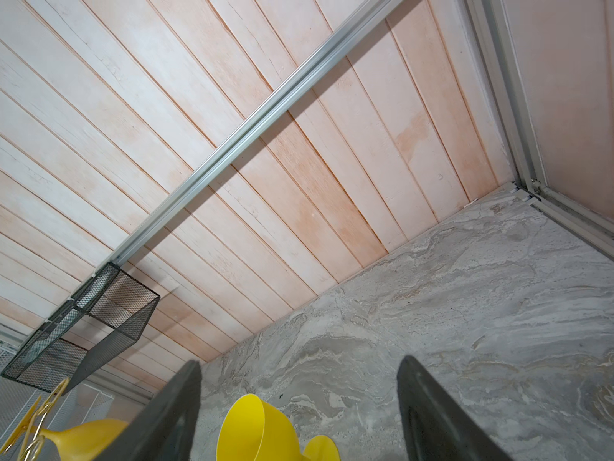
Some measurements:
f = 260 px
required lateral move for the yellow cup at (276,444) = Left
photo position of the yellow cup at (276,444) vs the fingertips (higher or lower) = Lower
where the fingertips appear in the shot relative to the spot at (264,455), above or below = Above
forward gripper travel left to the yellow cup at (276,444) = 0.105 m
